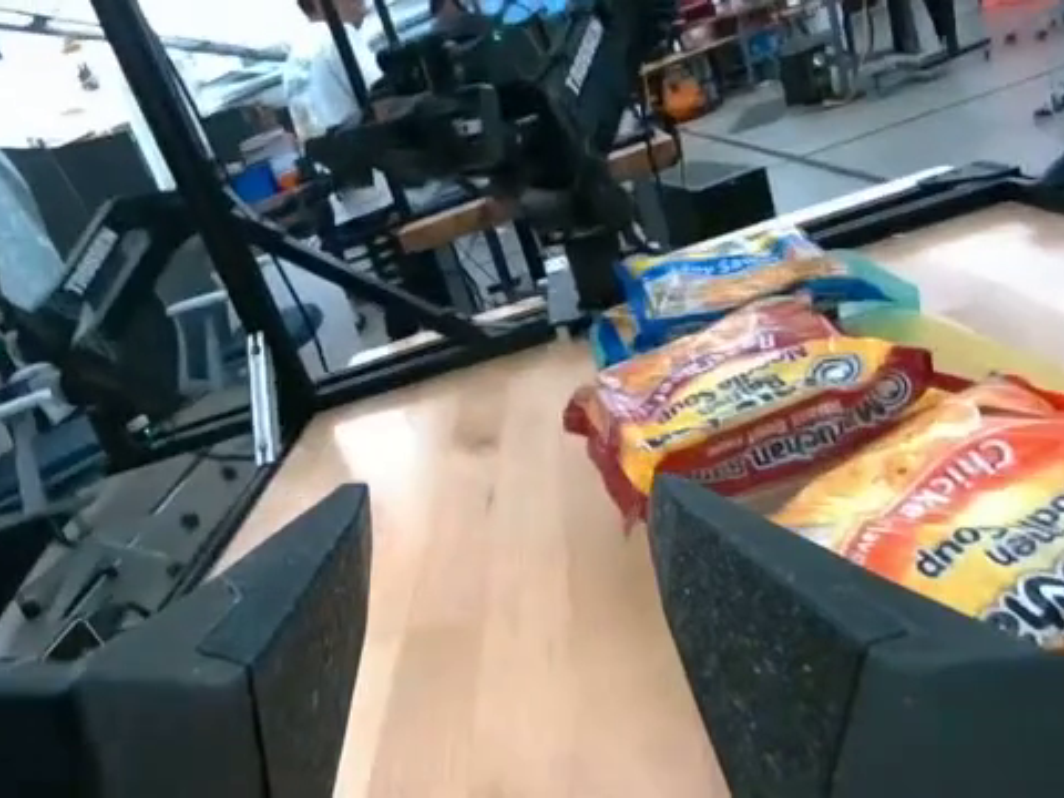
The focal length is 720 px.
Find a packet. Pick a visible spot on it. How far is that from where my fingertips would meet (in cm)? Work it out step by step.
Where the fingertips would meet: pixel (509, 521), depth ≈ 10.9 cm
Packet: pixel (748, 402), depth ≈ 29.1 cm
Ahead = object depth - fingertip depth = 29.1 - 10.9 = 18.2 cm
Right of the fingertips ≈ 11.4 cm
Down from the fingertips ≈ -1.7 cm
Total distance = √(ahead² + right² + down²) = √(18.2² + 11.4² + (-1.7)²) = 21.5 cm
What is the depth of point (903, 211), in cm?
67.4
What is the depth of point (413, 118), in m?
0.54
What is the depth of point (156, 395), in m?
0.86
